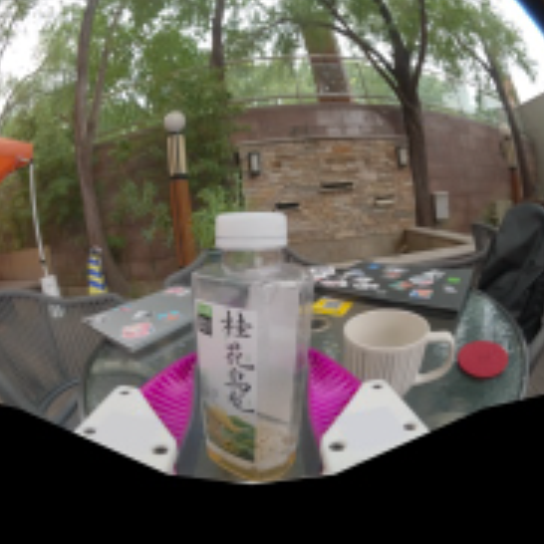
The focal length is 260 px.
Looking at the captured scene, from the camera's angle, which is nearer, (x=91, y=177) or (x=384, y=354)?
(x=384, y=354)

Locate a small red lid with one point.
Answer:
(482,360)

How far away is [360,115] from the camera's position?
9.767 feet

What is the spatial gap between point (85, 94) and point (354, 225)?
4.00m

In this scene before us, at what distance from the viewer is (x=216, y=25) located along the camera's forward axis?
212.4 cm

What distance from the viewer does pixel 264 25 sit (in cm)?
235.3

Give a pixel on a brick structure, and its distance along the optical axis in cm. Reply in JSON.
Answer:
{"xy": [321, 177], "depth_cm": 312.5}

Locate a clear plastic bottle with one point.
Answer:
(249, 348)

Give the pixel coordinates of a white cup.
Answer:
(390, 351)

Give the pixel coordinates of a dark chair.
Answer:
(527, 273)

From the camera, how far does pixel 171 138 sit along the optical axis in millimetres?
2043

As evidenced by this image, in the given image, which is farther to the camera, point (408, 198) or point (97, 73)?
point (408, 198)

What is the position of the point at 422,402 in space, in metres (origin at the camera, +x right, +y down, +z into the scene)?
(0.172, 0.151, 0.229)

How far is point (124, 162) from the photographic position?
2484mm

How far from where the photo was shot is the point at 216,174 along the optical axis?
105.09 inches

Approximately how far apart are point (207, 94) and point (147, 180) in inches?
48.07

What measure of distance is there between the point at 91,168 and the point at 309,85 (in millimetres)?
3013

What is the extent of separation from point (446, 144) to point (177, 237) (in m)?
4.12

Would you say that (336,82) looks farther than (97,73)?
Yes

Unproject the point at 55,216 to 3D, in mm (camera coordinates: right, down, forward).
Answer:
(-2794, -643, 2444)

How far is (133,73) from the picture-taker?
7.003 ft

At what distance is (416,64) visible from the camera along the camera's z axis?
2.38 m

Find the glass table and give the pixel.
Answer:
(130, 369)
